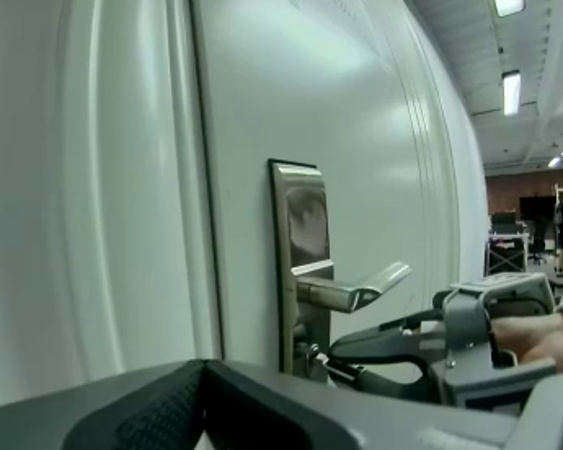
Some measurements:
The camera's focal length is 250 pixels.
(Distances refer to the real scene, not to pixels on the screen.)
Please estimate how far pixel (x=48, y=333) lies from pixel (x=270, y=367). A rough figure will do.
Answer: Estimated: 186 millimetres.
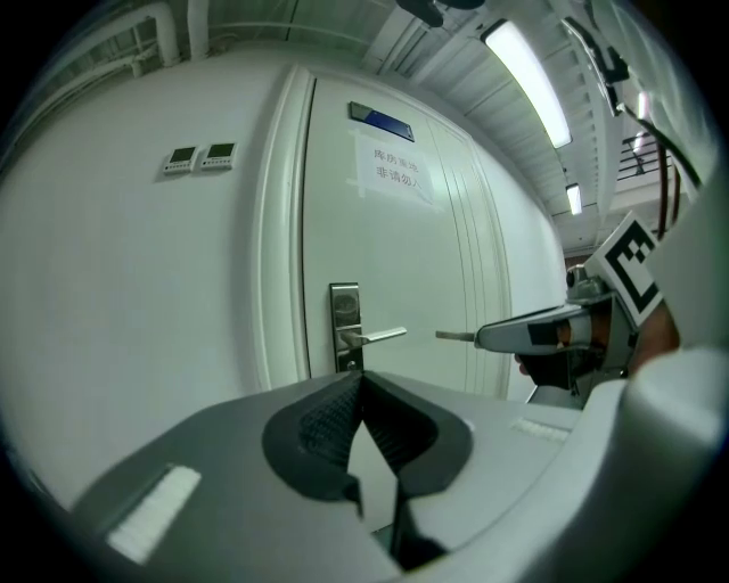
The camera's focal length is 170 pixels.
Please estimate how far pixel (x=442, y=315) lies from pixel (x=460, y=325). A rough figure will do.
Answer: Estimated: 109 millimetres.
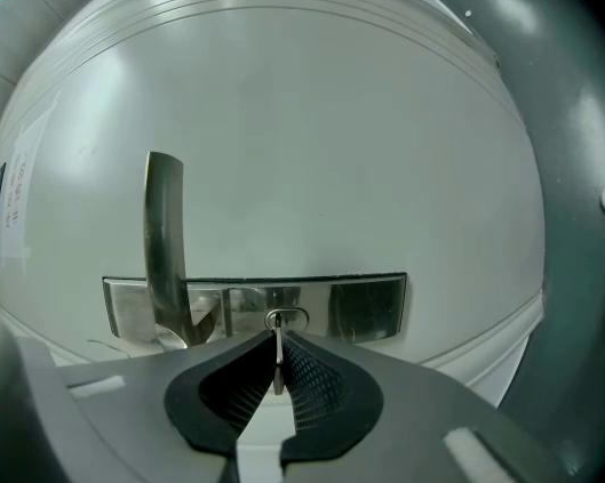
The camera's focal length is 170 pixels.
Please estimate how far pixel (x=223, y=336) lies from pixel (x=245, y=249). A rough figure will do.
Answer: Estimated: 81 millimetres.
